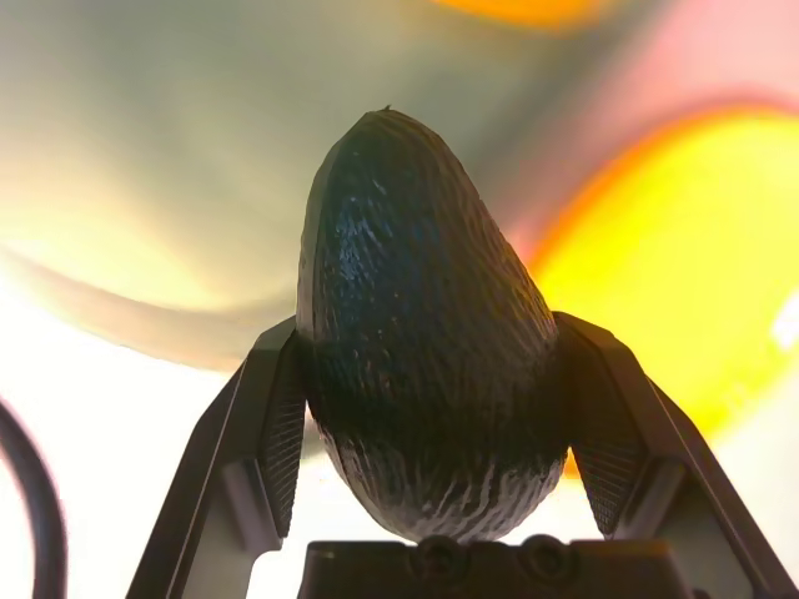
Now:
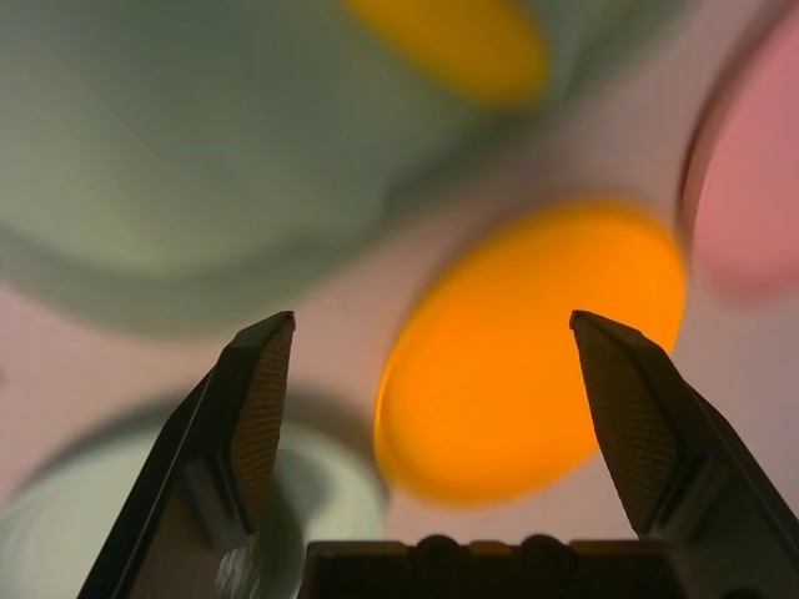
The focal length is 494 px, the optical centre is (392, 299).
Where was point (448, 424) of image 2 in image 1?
hidden
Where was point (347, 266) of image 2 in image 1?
hidden
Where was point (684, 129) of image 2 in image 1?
out of view
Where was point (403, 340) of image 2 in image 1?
hidden
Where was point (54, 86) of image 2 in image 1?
[141, 168]
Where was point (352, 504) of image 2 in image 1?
hidden
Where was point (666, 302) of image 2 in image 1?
out of view
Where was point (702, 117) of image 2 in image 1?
out of view
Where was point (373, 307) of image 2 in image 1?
hidden
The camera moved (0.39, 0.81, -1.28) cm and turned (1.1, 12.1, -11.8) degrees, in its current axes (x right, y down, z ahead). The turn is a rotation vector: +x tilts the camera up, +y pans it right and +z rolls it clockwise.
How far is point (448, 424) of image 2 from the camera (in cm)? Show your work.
Same point in image 1: hidden, so can't triangulate
Depth by eye ≈ 27.3 cm
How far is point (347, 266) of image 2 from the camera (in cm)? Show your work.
Same point in image 1: hidden, so can't triangulate
Depth by eye ≈ 20.6 cm
